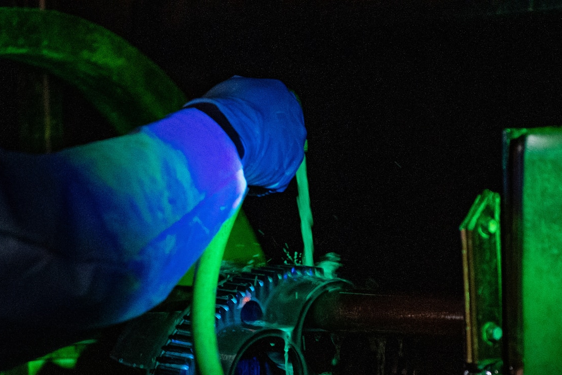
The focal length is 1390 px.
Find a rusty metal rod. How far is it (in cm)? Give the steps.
Position in the image: (388, 314)
Opposite edges: (309, 312), (464, 316)
Size in pixels = √((464 - 309)² + (316 - 312)²) = 155 px
Real size ≈ 13.9 cm
Distance = focal length · real size / size in pixels = 1390 · 13.9 / 155 = 124.7 cm
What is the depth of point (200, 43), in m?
1.561
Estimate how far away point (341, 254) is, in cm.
149.4
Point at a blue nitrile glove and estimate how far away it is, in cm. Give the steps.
Position in the image: (259, 128)
Opposite edges: (228, 78), (290, 179)
Size in pixels = √((290 - 228)² + (179 - 78)²) = 119 px
Real size ≈ 10.8 cm
Distance = focal length · real size / size in pixels = 1390 · 10.8 / 119 = 126.2 cm
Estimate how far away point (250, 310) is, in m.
1.298
